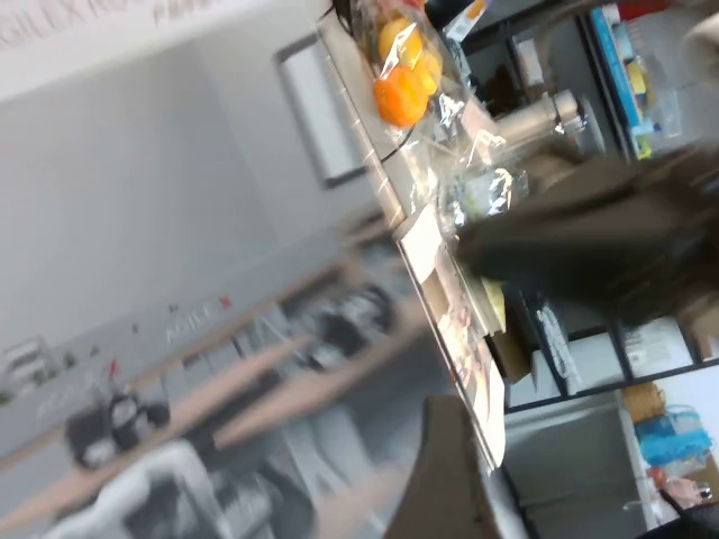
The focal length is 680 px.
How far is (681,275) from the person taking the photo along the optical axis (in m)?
0.24

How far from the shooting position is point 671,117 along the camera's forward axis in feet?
8.46

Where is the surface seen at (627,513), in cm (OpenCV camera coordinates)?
(105.0, 91.0, 264.3)

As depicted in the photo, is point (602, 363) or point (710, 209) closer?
point (710, 209)

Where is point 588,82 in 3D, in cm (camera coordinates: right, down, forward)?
(87.0, -73.5, 255.7)

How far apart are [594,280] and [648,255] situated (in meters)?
0.02

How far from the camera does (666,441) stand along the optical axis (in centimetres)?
250.2

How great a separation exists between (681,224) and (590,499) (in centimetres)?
272.7

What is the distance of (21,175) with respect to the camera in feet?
1.18

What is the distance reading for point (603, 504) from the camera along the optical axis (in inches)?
105.10

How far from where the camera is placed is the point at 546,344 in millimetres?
2406

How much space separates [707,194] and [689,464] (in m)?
2.58

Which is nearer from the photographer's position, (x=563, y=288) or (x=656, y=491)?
(x=563, y=288)

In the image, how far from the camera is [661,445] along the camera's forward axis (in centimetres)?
250.8

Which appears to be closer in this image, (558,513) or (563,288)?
(563,288)

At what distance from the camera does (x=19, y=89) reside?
0.38 m

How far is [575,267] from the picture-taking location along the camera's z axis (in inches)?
9.90

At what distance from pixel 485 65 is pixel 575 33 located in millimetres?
338

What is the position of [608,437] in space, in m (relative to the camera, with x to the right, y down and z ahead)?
(0.973, 0.612, 2.632)

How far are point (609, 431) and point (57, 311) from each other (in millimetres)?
2609

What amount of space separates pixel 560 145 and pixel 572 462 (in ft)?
8.75
